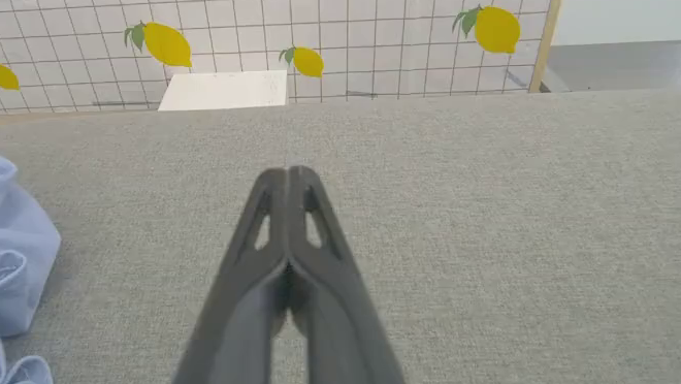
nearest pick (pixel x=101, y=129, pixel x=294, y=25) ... pixel x=101, y=129
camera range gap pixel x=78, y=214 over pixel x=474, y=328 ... 6cm
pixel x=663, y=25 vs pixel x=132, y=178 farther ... pixel x=663, y=25
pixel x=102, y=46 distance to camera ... 87cm
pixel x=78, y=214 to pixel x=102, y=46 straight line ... 67cm
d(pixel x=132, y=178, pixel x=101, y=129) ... 9cm
